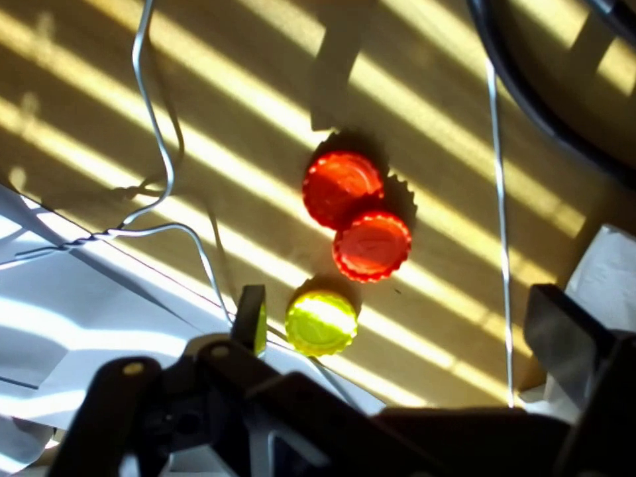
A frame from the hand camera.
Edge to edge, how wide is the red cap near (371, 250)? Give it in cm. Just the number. 3.1
